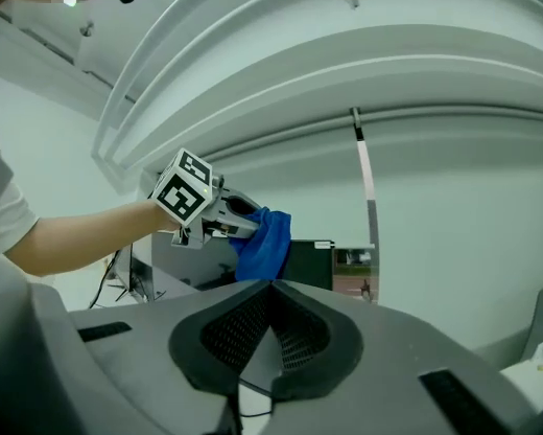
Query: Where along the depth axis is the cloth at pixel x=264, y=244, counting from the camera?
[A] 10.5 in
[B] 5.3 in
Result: A
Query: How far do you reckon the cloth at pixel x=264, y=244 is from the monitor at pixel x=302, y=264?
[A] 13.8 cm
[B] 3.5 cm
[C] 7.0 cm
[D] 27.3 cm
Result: C
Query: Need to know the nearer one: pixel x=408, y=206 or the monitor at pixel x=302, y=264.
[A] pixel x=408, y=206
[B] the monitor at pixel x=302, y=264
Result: B
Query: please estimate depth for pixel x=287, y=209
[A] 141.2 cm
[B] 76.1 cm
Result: B
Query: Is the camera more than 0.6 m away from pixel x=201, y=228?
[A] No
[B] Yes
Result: A
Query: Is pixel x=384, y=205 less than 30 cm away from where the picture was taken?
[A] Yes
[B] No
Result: B
